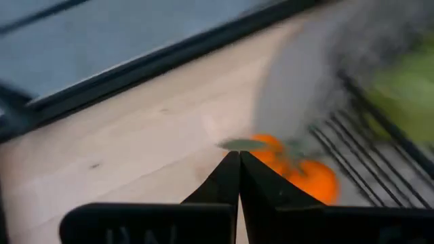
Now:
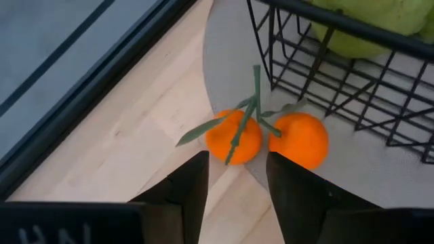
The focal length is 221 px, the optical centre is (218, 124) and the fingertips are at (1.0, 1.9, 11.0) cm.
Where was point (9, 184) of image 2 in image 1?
[59, 113]
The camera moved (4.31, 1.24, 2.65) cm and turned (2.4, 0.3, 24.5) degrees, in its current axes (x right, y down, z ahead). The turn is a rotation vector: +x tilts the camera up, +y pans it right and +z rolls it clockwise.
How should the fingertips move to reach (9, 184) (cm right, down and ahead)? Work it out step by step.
In image 1: (59, 113)
Lens distortion: small
Without the rotation = (59, 113) rotated by (-2.4, -0.3, -24.5) degrees = (68, 190)
Parallax in x = 68 - 9 = 59 px
Pixels from centre = 68 - 218 = -150 px
Depth = (focal length * move right - pixels from centre * move ahead) / parallax = (221 * 4.31 - (-150) * 2.65) / 59 = (952.51 - (-397.5)) / 59 = 1350.01 / 59 = 22.9 cm
Right of the camera: about -22.0 cm
Down from the camera: about 6.3 cm
Offset = (right, down, depth) - fingertips = (-22.0, 6.3, 22.9) - (1.0, 1.9, 11.0) = (-23.0, 4.4, 11.9) cm
Is that point where the fingertips would close? no
